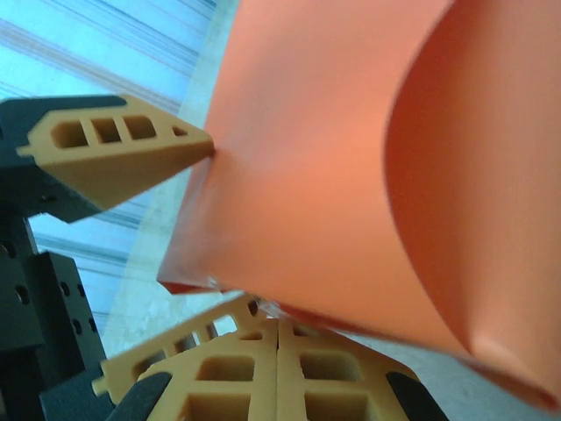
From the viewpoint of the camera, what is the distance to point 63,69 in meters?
0.559

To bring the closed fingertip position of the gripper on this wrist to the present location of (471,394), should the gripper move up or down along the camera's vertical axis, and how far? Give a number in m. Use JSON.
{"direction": "down", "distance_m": 0.021}

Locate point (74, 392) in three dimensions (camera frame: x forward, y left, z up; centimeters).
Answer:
(9.2, 5.5, -4.9)

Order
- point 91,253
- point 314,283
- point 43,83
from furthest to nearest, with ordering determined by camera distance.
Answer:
point 91,253 > point 43,83 > point 314,283

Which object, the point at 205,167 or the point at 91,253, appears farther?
the point at 91,253

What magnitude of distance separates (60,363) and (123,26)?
2.062 ft

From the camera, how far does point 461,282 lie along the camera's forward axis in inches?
1.99

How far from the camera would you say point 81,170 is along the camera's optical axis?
12.2 cm

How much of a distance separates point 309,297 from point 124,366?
0.205ft

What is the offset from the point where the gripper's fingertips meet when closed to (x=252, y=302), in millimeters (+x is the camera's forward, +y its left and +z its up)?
(26, 10, 1)

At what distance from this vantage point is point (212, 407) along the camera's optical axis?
60 mm

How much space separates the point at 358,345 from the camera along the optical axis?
0.075 metres

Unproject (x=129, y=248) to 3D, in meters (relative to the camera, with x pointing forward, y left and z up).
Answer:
(0.643, 0.279, -0.075)

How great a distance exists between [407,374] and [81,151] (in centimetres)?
11.6

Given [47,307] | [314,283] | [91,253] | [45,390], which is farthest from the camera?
[91,253]

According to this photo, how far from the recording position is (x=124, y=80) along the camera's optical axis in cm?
60.5

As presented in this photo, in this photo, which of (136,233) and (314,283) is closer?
(314,283)

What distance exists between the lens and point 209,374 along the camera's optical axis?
0.071 meters

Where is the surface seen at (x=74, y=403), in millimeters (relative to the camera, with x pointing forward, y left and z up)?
(91, 54, -52)

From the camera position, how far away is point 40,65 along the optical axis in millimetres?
544

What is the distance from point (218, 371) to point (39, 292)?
0.093 m

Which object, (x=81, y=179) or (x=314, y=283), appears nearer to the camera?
(x=314, y=283)

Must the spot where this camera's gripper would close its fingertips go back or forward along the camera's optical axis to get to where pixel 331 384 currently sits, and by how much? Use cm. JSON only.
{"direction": "back", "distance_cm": 3.3}

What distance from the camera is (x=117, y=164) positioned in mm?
127

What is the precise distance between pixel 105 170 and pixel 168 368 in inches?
3.46

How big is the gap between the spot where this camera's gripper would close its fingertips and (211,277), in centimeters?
2.6

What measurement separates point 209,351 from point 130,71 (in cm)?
64.9
